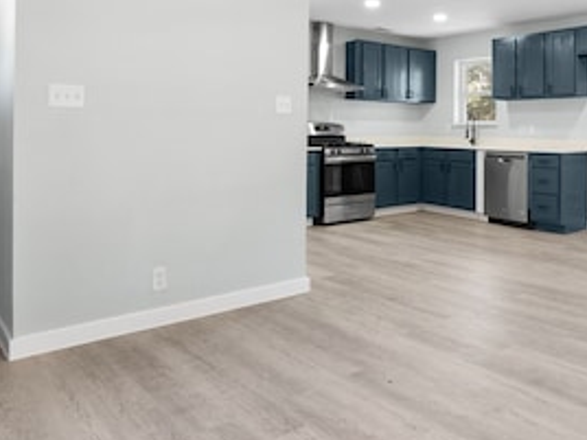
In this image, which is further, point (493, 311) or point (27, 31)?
point (493, 311)

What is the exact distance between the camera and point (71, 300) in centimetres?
321

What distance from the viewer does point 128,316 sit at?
11.0ft

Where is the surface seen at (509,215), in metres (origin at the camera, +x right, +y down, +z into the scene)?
(2.47, -0.06, 6.29)

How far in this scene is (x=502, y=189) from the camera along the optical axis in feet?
20.8

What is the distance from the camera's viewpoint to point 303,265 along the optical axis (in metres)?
3.97

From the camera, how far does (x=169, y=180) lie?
3.38m

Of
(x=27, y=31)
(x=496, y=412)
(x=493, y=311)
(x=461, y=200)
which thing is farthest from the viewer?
(x=461, y=200)

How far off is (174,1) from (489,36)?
5142 millimetres

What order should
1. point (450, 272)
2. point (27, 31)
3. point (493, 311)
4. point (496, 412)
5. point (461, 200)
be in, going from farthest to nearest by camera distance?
point (461, 200) > point (450, 272) > point (493, 311) > point (27, 31) > point (496, 412)

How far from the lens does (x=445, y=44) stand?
25.1 feet

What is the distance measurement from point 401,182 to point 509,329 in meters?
4.37

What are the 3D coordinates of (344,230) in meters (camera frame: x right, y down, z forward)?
(0.59, 0.09, 6.25)

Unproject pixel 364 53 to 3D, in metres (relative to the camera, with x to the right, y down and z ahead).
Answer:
(0.93, -2.14, 7.06)

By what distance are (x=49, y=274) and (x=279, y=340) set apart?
1180 millimetres

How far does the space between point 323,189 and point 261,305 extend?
2934mm

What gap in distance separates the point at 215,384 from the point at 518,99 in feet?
17.1

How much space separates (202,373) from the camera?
284cm

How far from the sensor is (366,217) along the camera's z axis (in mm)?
6911

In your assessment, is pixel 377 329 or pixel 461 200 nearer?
pixel 377 329

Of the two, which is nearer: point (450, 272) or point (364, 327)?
point (364, 327)

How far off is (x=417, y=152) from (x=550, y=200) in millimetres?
2060

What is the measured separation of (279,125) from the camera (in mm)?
3714
